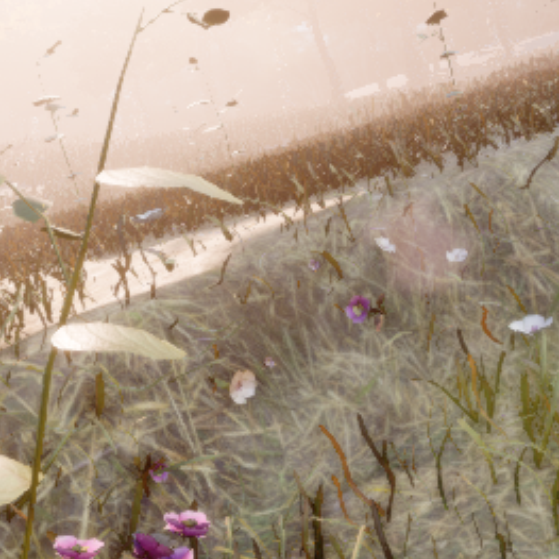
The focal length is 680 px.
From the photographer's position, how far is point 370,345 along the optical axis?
13.4 feet

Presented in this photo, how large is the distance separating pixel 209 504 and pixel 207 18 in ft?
7.72

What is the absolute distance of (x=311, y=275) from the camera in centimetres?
438

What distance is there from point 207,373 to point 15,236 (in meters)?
8.92

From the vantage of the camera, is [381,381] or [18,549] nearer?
[18,549]

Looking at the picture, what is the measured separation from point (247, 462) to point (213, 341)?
2.06 ft

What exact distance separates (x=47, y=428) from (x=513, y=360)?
2.41 meters

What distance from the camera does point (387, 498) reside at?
332 centimetres

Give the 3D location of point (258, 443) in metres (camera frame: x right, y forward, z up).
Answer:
(-0.09, 3.89, -0.82)

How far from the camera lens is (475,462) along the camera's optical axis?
11.1ft

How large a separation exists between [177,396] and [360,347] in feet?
3.47

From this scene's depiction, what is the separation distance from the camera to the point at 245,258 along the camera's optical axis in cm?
452

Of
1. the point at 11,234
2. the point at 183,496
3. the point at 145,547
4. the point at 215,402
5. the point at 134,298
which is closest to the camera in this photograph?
the point at 145,547

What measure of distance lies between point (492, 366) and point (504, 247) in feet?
2.52

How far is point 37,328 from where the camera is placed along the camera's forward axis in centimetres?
441

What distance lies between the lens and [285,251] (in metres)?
4.51

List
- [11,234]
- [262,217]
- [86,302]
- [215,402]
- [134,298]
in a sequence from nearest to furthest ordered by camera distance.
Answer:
[215,402] < [134,298] < [86,302] < [262,217] < [11,234]

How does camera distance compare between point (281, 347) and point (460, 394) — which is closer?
point (460, 394)

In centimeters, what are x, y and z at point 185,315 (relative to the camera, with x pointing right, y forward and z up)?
(-52, 410, -17)

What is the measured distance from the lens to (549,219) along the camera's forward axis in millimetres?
4272

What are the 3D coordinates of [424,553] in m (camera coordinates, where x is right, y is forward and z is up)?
(0.56, 2.82, -0.99)

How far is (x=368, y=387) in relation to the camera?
3998 millimetres

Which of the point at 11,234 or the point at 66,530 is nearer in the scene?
the point at 66,530
